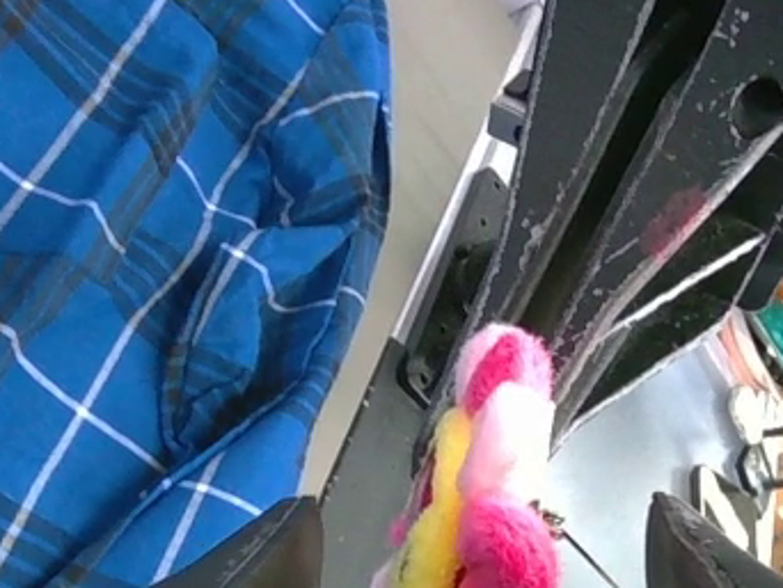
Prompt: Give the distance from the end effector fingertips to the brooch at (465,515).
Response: approx 0.036 m

